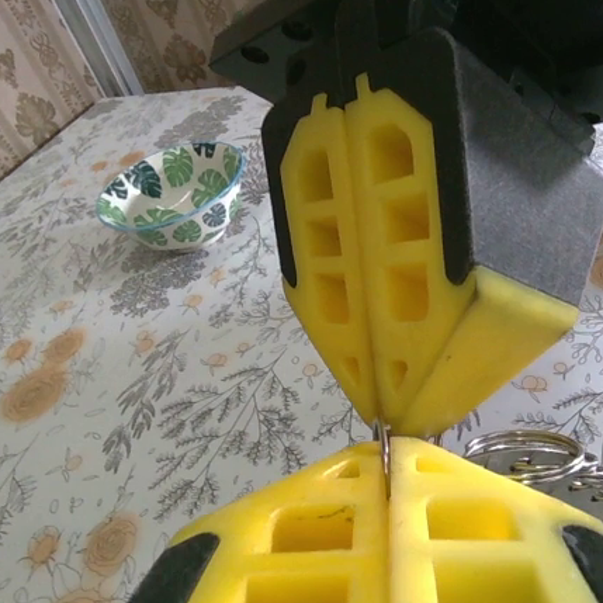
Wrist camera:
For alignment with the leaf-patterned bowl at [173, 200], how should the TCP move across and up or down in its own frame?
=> Shift 18.9 cm left and 8.7 cm down.
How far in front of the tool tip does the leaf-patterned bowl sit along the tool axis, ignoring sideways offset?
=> Roughly 39.7 cm ahead of the tips.
